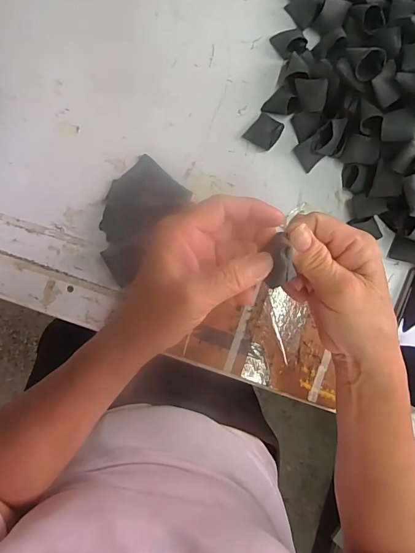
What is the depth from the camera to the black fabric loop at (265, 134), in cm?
48.0
